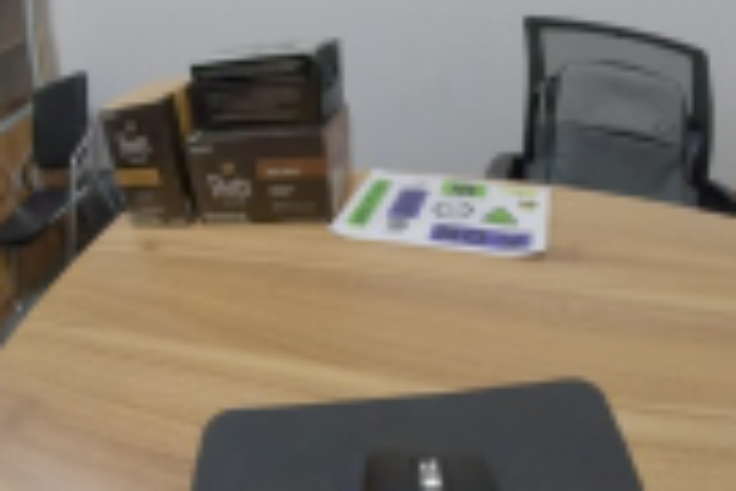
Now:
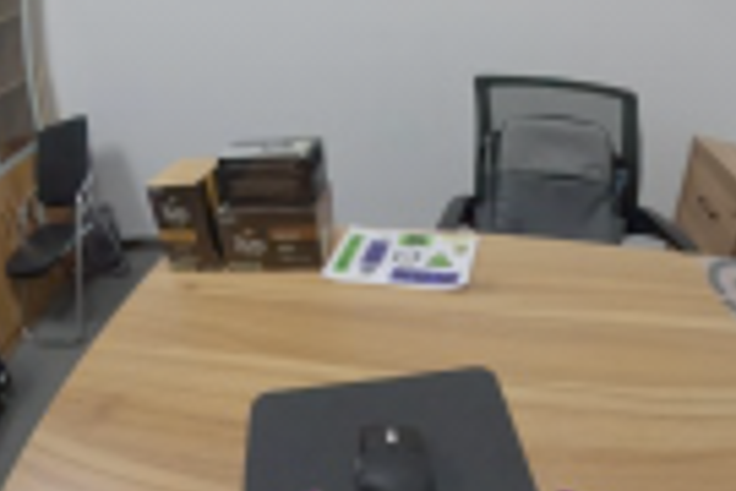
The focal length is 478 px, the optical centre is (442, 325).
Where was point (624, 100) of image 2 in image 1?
[694, 58]
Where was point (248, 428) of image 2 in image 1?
[195, 470]
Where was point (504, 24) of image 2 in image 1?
out of view
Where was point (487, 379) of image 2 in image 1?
[595, 400]
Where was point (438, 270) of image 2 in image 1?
[499, 229]
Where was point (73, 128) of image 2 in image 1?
[72, 85]
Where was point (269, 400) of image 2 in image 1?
[234, 423]
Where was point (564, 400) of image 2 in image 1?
[706, 437]
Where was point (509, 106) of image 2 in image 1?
[566, 52]
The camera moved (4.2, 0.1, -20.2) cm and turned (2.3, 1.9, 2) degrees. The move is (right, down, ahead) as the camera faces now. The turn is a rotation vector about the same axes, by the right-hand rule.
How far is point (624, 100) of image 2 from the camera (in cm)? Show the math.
Match in image 1: (694, 58)
Lens distortion: too large to triangulate
Depth by eye ≈ 106.7 cm
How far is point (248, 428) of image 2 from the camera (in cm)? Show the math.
Match in image 1: (195, 470)
Lens distortion: too large to triangulate
Depth by eye ≈ 44.0 cm
